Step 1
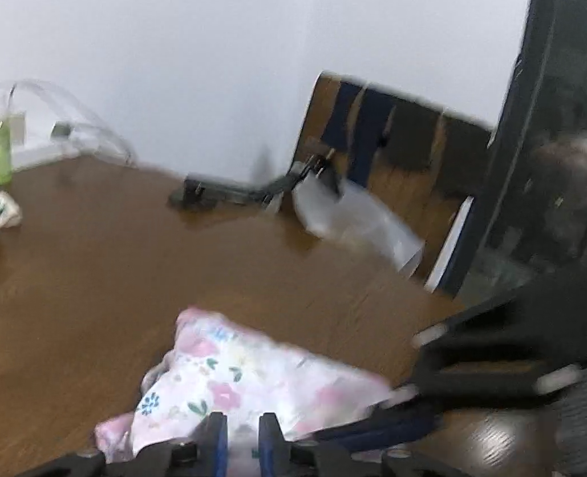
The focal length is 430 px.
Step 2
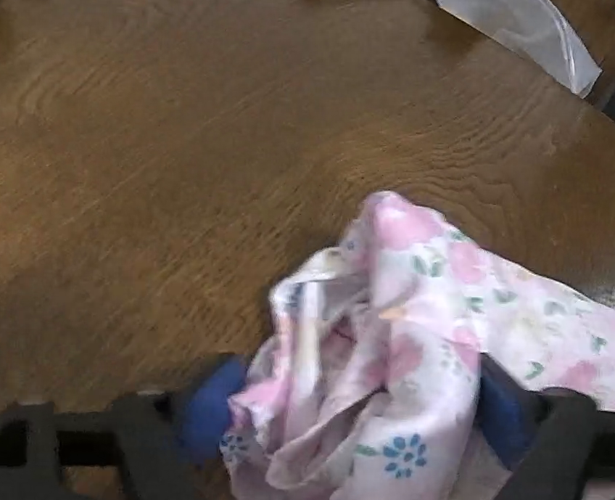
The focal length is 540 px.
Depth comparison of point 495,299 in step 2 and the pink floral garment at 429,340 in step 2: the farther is point 495,299 in step 2.
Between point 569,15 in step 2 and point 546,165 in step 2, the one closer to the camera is point 546,165 in step 2.
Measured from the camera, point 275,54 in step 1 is 1078 mm away.
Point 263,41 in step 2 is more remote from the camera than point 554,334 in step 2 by 145 mm.
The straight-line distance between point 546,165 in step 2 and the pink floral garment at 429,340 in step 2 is 212 mm.
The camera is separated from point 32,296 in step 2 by 170 mm.
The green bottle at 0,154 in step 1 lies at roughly 475 mm from the camera.
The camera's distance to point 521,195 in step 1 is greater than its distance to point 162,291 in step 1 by 2012 mm.
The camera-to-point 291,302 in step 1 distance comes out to 362 mm.
